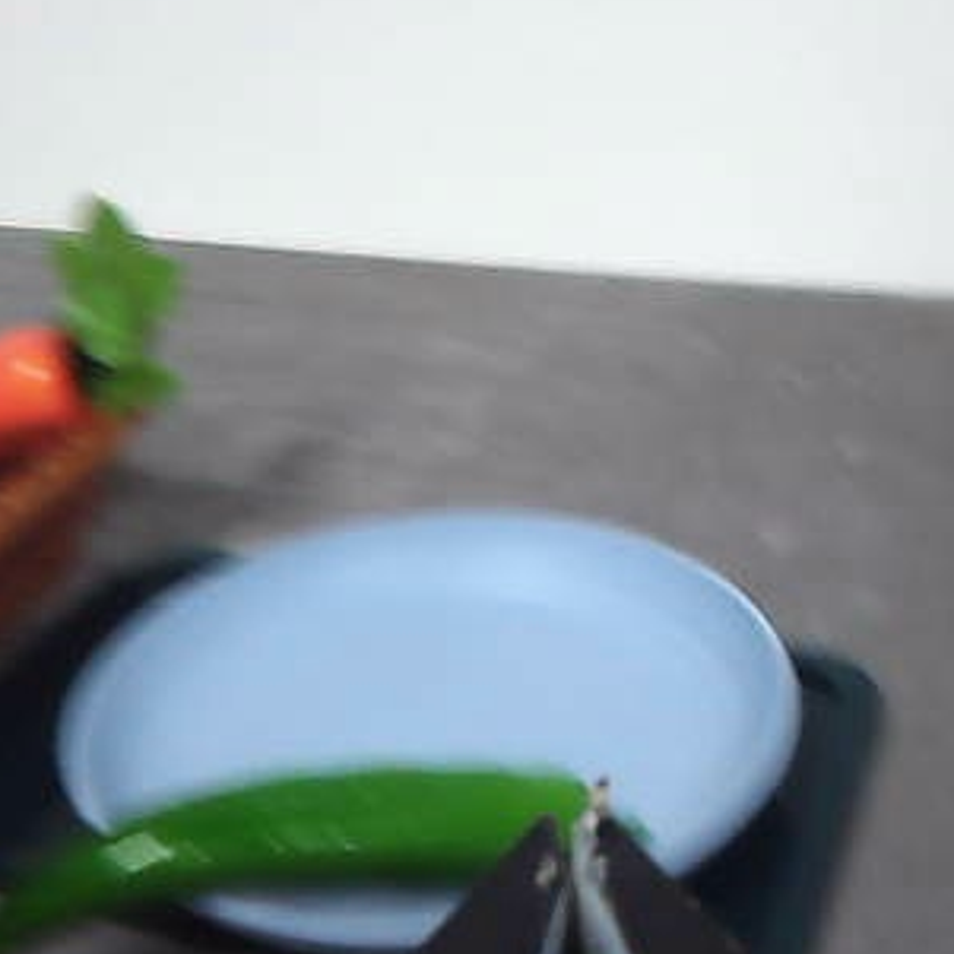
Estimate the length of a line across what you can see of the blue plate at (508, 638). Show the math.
Actual size ≈ 20.3 cm
Edges: (99, 652), (797, 706)
Size in the image = sqrt((797 - 99)^2 + (706 - 652)^2) = 700 px
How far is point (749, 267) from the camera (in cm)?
75.0
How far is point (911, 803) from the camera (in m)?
0.401
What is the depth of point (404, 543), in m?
0.478
